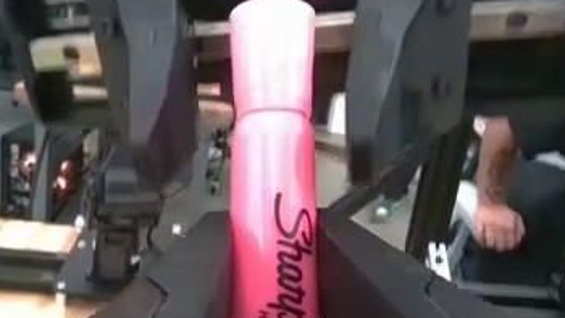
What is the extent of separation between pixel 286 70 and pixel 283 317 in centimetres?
4.7

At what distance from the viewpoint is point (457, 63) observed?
15.3cm

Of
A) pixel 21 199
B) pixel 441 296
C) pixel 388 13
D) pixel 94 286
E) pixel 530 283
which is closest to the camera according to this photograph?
pixel 441 296

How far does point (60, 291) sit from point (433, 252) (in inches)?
17.04

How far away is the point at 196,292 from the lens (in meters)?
0.07

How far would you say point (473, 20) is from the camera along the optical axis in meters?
0.16

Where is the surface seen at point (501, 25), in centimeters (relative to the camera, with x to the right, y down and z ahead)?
(6.5, -4.0, 16.2)

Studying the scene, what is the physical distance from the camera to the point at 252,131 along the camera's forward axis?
0.10 meters

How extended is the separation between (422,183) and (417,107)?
48.5 cm

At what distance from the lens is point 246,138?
0.10 metres

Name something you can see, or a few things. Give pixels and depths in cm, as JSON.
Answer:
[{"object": "pink highlighter marker", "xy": [262, 221], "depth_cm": 9.4}]

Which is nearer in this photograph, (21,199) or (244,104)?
(244,104)

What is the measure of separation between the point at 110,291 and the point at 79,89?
448 millimetres

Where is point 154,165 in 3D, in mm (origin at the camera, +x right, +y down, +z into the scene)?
(-26, 1, 104)

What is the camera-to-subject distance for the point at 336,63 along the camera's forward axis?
0.17 meters

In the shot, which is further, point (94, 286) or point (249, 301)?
point (94, 286)

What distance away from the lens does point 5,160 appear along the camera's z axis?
2344 millimetres

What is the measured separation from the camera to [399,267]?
0.08m
